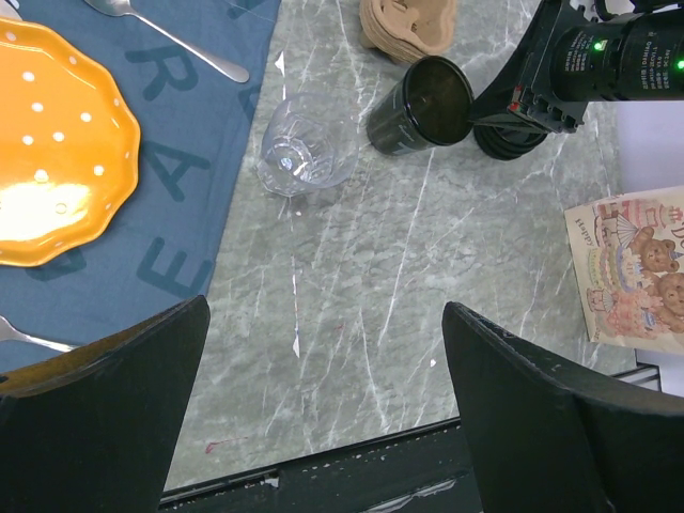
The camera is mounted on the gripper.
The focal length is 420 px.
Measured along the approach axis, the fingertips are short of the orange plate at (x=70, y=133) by 220 mm.
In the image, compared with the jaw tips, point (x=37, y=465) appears lower.
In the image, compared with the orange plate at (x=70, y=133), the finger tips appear lower.
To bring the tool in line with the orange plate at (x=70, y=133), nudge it left.
